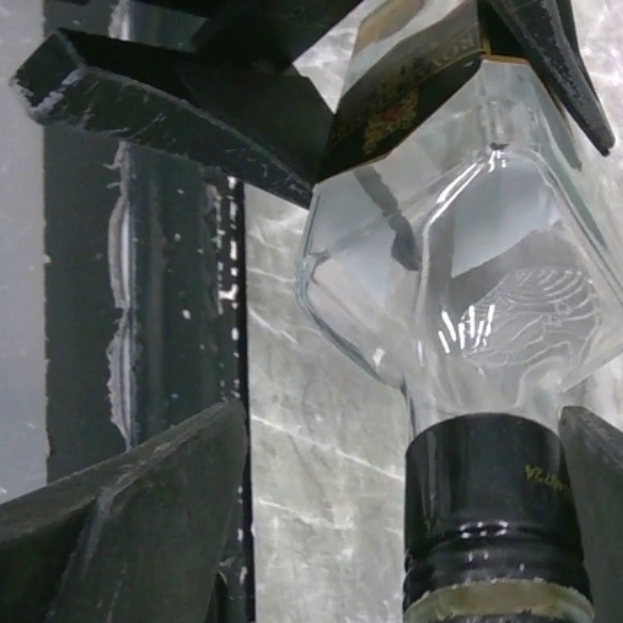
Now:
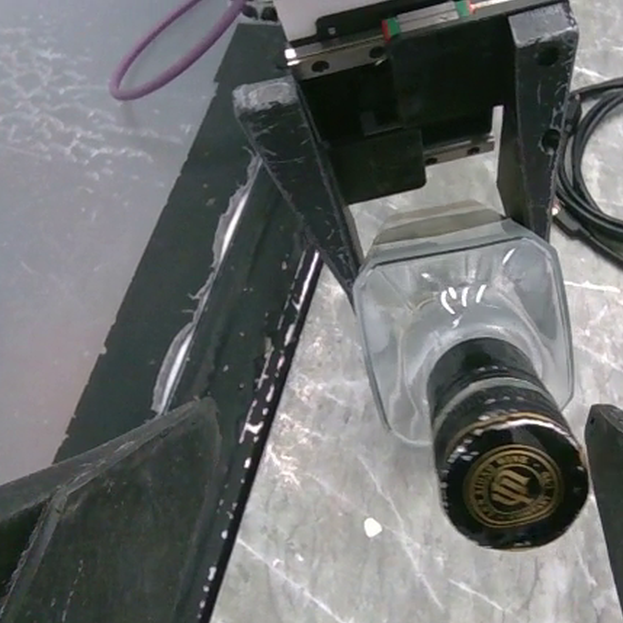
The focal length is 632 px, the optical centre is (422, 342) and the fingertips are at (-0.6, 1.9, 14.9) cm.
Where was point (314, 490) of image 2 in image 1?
[313, 342]
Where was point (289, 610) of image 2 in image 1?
[326, 473]
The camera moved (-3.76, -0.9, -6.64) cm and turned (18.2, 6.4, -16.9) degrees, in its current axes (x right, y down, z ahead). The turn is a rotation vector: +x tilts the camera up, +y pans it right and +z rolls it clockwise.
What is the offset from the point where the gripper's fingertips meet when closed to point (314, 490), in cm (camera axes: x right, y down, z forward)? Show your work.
Same point in image 1: (313, 342)
Lens distortion: small
With the camera's turn undone = (313, 342) rotated by (-18.2, -6.4, 16.9) degrees = (207, 504)
Shift in x = 207 - 314 = -107 px
Pixels from centre = 207 - 422 = -215 px
Depth = (focal length · move right - pixels from centre · move ahead) / shift = (632 · (-3.76) - (-215) · (-6.64)) / (-107) = (-2376.32 - 1427.6) / (-107) = -3803.92 / (-107) = 35.6 cm
Right of the camera = (x - centre x) · depth / focal length = (314 - 422) · 35.6 / 632 = -6.1 cm
Down from the camera = (y - centre y) · depth / focal length = (490 - 342) · 35.6 / 632 = 8.3 cm
Offset = (right, down, depth) - fingertips = (-6.1, 8.3, 35.6) - (-0.6, 1.9, 14.9) = (-5.5, 6.4, 20.7) cm
Would closing now pinch that exact spot? no
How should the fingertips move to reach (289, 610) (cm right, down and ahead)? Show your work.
Same point in image 1: (326, 473)
Lens distortion: small
With the camera's turn undone = (326, 473) rotated by (-18.2, -6.4, 16.9) degrees = (164, 657)
Shift in x = 164 - 289 = -125 px
Pixels from centre = 164 - 422 = -258 px
Depth = (focal length · move right - pixels from centre · move ahead) / shift = (632 · (-3.76) - (-258) · (-6.64)) / (-125) = (-2376.32 - 1713.12) / (-125) = -4089.44 / (-125) = 32.7 cm
Right of the camera = (x - centre x) · depth / focal length = (289 - 422) · 32.7 / 632 = -6.9 cm
Down from the camera = (y - centre y) · depth / focal length = (610 - 342) · 32.7 / 632 = 13.9 cm
Offset = (right, down, depth) - fingertips = (-6.9, 13.9, 32.7) - (-0.6, 1.9, 14.9) = (-6.3, 12.0, 17.8) cm
Would closing now pinch that exact spot? no
